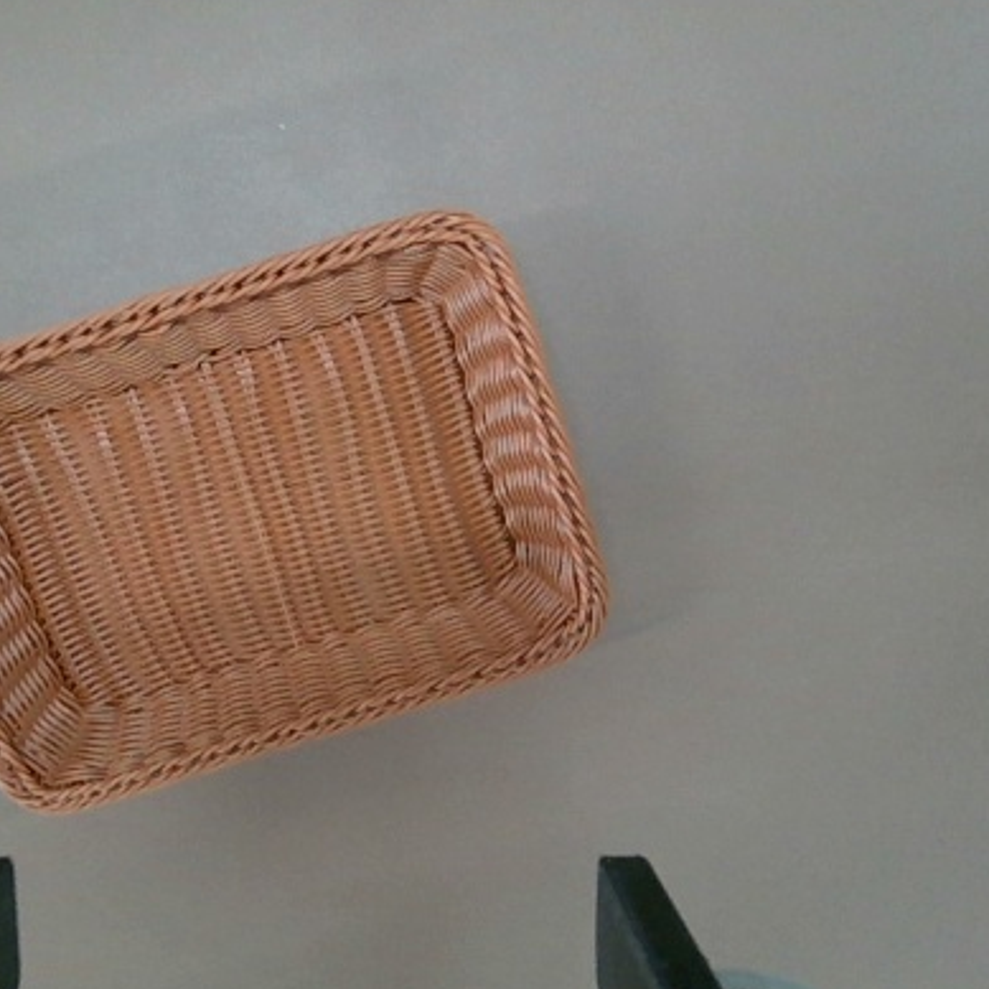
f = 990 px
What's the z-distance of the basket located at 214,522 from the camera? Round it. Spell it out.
Fifty-six centimetres.
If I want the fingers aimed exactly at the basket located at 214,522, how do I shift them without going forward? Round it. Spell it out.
Eight centimetres left, two centimetres up.
